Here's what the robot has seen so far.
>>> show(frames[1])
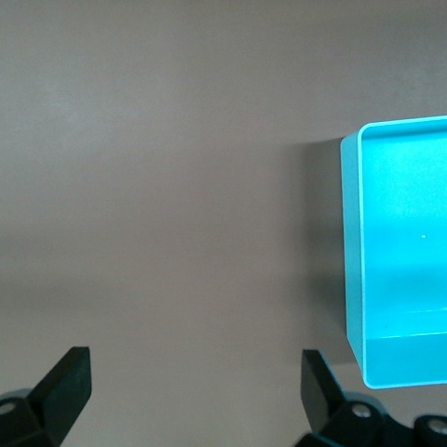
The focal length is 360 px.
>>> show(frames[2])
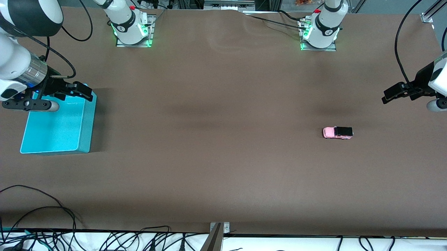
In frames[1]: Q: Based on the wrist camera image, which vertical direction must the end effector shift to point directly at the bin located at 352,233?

up

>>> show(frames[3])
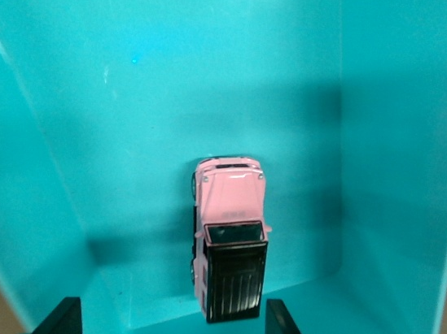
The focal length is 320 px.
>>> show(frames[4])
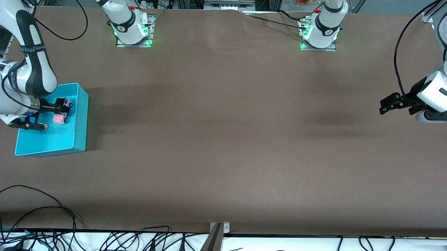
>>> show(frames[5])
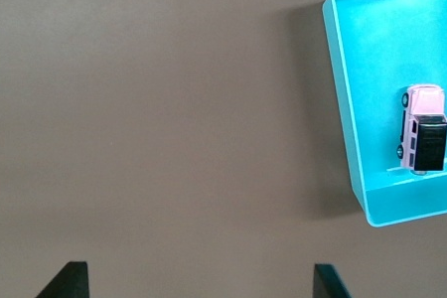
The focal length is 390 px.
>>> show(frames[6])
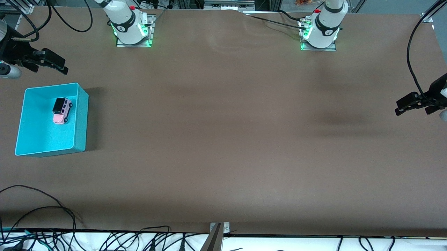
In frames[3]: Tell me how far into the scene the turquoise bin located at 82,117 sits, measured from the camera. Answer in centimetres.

21.6 cm

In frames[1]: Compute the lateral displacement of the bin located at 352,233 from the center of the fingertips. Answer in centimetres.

17.6 cm to the right

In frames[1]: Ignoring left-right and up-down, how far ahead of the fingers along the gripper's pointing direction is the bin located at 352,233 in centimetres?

29.0 cm

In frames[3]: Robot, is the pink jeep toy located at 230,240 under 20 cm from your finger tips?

yep

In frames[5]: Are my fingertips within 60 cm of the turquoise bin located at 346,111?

yep

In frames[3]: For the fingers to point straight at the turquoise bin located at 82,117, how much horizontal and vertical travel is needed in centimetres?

6.7 cm to the left, then 10.4 cm up

